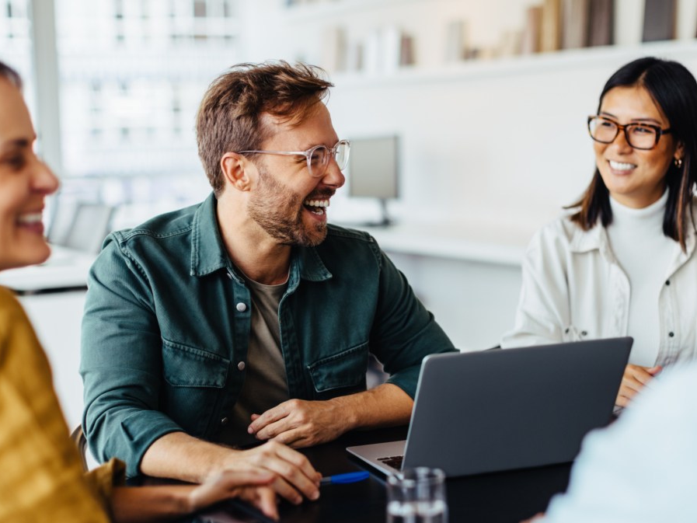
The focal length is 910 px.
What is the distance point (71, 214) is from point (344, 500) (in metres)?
4.37

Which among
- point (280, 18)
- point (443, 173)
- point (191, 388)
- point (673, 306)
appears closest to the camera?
point (191, 388)

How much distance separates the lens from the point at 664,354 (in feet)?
7.36

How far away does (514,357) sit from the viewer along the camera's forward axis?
1342mm

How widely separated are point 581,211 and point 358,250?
692mm

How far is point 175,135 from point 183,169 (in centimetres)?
26

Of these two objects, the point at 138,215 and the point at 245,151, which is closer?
the point at 245,151

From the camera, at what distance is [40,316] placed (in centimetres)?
362

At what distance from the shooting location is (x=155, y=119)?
271 inches

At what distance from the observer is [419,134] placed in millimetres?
5287

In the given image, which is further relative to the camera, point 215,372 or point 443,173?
point 443,173

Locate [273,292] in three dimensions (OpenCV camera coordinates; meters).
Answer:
(-0.16, 0.06, 1.91)

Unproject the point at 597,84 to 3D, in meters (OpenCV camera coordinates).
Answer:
(1.14, -0.81, 4.14)

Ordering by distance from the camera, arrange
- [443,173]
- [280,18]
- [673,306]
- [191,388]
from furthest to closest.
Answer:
[280,18] > [443,173] > [673,306] > [191,388]

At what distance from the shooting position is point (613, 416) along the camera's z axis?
1.70m

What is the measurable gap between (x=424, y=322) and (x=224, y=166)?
1.84ft

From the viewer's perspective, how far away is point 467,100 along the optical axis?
16.1ft

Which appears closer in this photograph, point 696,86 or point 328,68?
point 696,86

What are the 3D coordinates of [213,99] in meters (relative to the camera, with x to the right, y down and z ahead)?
(-0.29, -0.35, 1.97)

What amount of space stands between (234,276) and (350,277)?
28cm

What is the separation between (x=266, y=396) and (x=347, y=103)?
13.9 feet

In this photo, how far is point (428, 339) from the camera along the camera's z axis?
2.02 metres

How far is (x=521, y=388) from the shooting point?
1376mm
